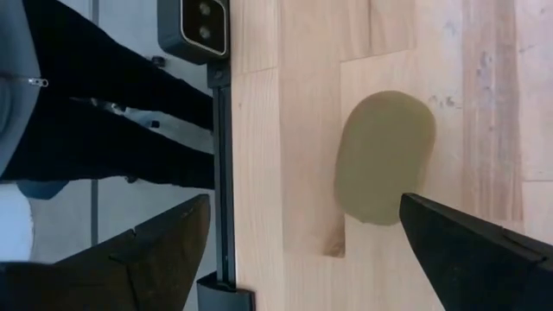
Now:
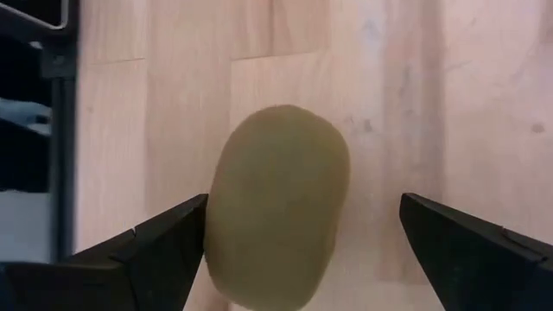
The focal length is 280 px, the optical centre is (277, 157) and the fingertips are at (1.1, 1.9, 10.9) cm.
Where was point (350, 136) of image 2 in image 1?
[435, 110]
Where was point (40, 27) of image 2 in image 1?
[214, 54]
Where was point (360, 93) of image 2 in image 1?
[443, 77]
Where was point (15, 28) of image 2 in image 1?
[198, 57]
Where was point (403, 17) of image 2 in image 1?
[478, 13]
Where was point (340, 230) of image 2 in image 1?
[427, 181]
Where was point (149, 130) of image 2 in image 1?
[282, 118]
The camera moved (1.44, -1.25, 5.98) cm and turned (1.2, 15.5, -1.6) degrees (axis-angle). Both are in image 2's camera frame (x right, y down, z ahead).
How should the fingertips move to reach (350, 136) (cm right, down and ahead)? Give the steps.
In image 1: (435, 110)
Lens distortion: small
Without the rotation = (435, 110) rotated by (-1.2, -15.5, 1.6) degrees = (347, 124)
Parallax in y = 124 - 136 = -12 px
Pixels from centre = 124 - 157 = -33 px
Depth = (focal length * move down - pixels from centre * move ahead) / parallax = (280 * (-1.25) - (-33) * 5.98) / (-12) = (-350 - (-197.34)) / (-12) = -152.66 / (-12) = 12.7 cm
Right of the camera = (x - centre x) * depth / focal length = (350 - 277) * 12.7 / 280 = 3.3 cm
Down from the camera = (y - centre y) * depth / focal length = (136 - 157) * 12.7 / 280 = -1.0 cm
From the fingertips = (right, down, depth) - fingertips = (3.3, -1.0, 12.7) - (1.1, 1.9, 10.9) = (2.2, -2.9, 1.8) cm
Would the fingertips close on that exact spot? no
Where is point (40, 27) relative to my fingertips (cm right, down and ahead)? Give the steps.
In image 1: (214, 54)
Lens distortion: small
Without the rotation = (214, 54) rotated by (-1.2, -15.5, 1.6) degrees = (131, 47)
Parallax in x = 131 - 40 = 91 px
Pixels from centre = 131 - 277 = -146 px
Depth = (focal length * move right - pixels from centre * move ahead) / parallax = (280 * 1.44 - (-146) * 5.98) / 91 = (403.2 - (-873.08)) / 91 = 1276.28 / 91 = 14.0 cm
Right of the camera: about -12.0 cm
Down from the camera: about -6.7 cm
From the fingertips = (right, down, depth) - fingertips = (-12.0, -6.7, 14.0) - (1.1, 1.9, 10.9) = (-13.1, -8.6, 3.1) cm
Would the fingertips close on that exact spot? no
